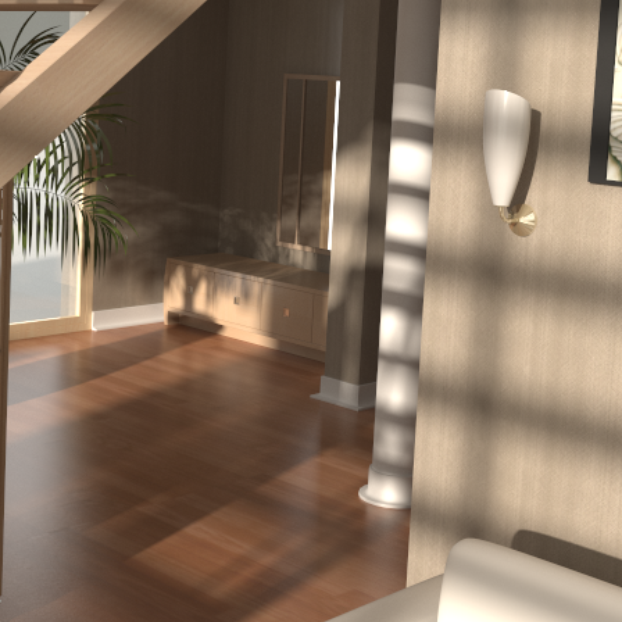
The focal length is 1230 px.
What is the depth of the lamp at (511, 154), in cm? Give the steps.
Opposite edges: (507, 90), (513, 233)
Actual size ≈ 34.1 cm
Apparent size = √((513 − 507)² + (233 − 90)²) = 143 px
Depth = focal length × actual size ÷ apparent size = 1230 × 34.1 ÷ 143 = 293.3 cm
